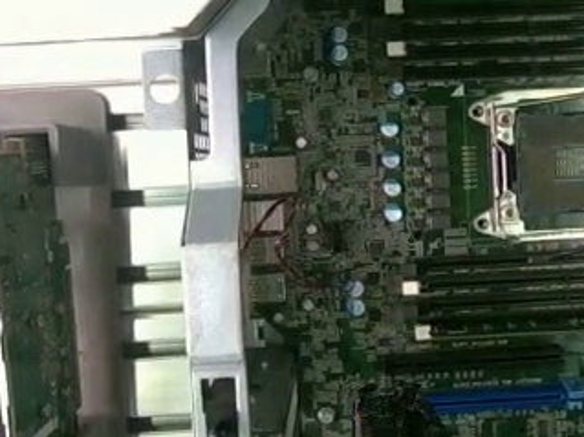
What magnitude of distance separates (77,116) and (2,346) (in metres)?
0.127

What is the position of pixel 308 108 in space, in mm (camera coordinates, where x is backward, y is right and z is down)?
(-355, 9, -54)

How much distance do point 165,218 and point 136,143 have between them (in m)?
0.042

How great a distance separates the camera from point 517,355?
13.90 inches

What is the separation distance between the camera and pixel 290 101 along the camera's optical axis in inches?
13.96

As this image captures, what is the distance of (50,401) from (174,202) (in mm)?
112

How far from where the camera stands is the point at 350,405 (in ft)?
1.195

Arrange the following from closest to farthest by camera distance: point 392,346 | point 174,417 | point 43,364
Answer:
point 43,364 < point 392,346 < point 174,417

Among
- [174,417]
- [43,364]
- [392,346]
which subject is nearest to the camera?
[43,364]

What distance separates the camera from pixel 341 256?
357 mm

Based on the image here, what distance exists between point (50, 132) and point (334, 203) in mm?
136

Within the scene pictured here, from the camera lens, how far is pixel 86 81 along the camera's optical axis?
1.254 feet

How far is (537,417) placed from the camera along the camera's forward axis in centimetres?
35.7

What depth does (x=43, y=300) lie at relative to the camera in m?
0.337

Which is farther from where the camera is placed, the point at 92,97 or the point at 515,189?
the point at 92,97

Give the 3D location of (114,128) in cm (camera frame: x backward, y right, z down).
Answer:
(-38.4, -9.1, -4.7)

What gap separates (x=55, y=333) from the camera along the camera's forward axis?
1.144ft

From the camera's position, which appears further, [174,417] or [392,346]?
[174,417]

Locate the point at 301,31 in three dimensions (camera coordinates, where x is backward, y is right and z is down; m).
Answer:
(-0.353, 0.005, -0.092)

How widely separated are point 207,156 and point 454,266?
171 mm

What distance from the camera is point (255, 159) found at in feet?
1.078

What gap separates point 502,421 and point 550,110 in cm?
15.8
